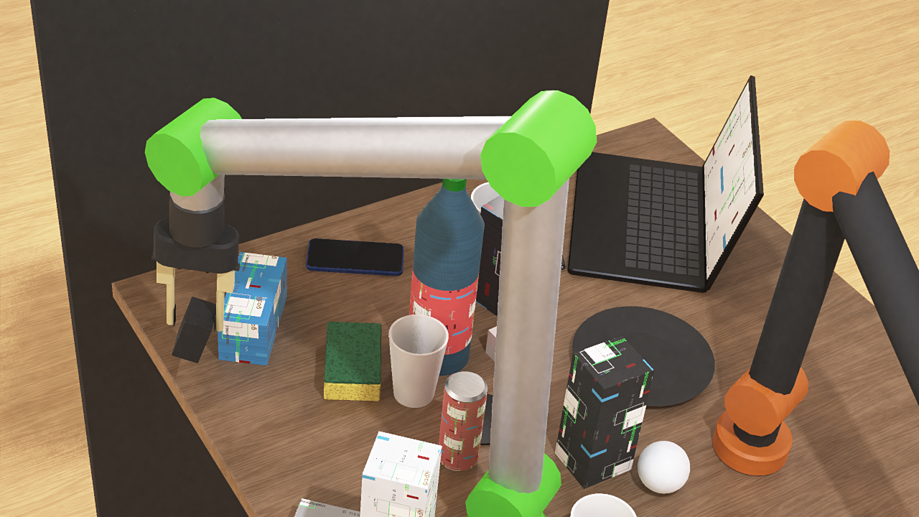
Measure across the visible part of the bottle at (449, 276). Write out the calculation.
Real size ≈ 8.6 cm
Endpoints: (412, 272), (477, 279)
Apparent size = √((477 − 412)² + (279 − 272)²) = 65 px
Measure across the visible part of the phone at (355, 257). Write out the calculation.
Real size ≈ 14.2 cm
Endpoints: (307, 254), (403, 260)
Apparent size = √((403 − 307)² + (260 − 254)²) = 96 px
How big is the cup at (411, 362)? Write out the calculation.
Real size ≈ 12.2 cm
Endpoints: (401, 403), (423, 315)
Apparent size = √((423 − 401)² + (403 − 315)²) = 91 px
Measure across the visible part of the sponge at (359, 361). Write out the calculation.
Real size ≈ 7.4 cm
Endpoints: (325, 360), (380, 362)
Apparent size = √((380 − 325)² + (362 − 360)²) = 55 px
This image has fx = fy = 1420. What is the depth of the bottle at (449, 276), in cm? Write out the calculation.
Distance = focal length × real size ÷ apparent size = 1420 × 8.6 ÷ 65 = 187.9 cm
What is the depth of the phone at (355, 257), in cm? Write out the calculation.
Distance = focal length × real size ÷ apparent size = 1420 × 14.2 ÷ 96 = 210.0 cm
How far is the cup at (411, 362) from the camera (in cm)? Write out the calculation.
Distance = focal length × real size ÷ apparent size = 1420 × 12.2 ÷ 91 = 190.4 cm
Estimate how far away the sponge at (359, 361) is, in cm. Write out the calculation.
Distance = focal length × real size ÷ apparent size = 1420 × 7.4 ÷ 55 = 191.1 cm
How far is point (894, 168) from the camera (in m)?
4.033
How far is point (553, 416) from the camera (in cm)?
190.6
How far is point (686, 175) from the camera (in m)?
2.330
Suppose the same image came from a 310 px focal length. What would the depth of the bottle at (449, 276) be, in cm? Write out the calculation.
Distance = focal length × real size ÷ apparent size = 310 × 8.6 ÷ 65 = 41.0 cm
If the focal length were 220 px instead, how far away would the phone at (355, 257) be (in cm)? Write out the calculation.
Distance = focal length × real size ÷ apparent size = 220 × 14.2 ÷ 96 = 32.5 cm
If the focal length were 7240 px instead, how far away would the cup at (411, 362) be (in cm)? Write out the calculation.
Distance = focal length × real size ÷ apparent size = 7240 × 12.2 ÷ 91 = 970.6 cm
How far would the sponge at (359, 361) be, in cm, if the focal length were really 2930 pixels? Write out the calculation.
Distance = focal length × real size ÷ apparent size = 2930 × 7.4 ÷ 55 = 394.2 cm
